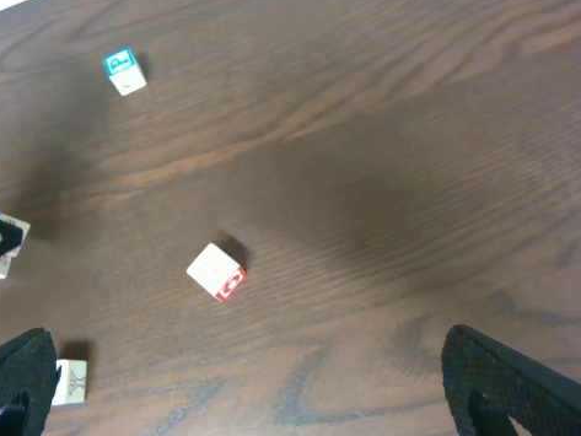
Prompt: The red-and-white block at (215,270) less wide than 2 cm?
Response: no

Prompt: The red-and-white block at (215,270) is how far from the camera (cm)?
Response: about 30 cm

